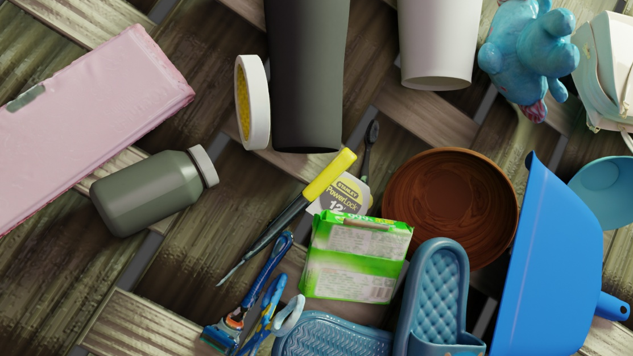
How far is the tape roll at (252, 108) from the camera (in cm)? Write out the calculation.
Edge pixels: (247, 55), (257, 150)
Physical size across the line of sight: about 9.6 cm
Size in pixels = sqrt((257 - 247)^2 + (150 - 55)^2) = 96 px
Focal length: about 520 px
Distance from the camera = focal length * physical size / size in pixels = 520 * 9.6 / 96 = 52.0 cm
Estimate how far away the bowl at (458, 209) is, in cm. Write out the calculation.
Edge pixels: (381, 209), (518, 209)
Physical size across the line of sight: about 15.6 cm
Size in pixels = 518 - 381 = 137 px
Distance from the camera = focal length * physical size / size in pixels = 520 * 15.6 / 137 = 59.2 cm
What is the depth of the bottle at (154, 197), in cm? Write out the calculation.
Edge pixels: (99, 214), (210, 159)
Physical size across the line of sight: about 11.9 cm
Size in pixels = sqrt((210 - 99)^2 + (214 - 159)^2) = 124 px
Distance from the camera = focal length * physical size / size in pixels = 520 * 11.9 / 124 = 49.9 cm
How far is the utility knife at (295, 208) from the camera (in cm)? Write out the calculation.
Edge pixels: (217, 286), (352, 151)
Physical size across the line of sight: about 20.0 cm
Size in pixels = sqrt((352 - 217)^2 + (286 - 151)^2) = 191 px
Distance from the camera = focal length * physical size / size in pixels = 520 * 20.0 / 191 = 54.5 cm
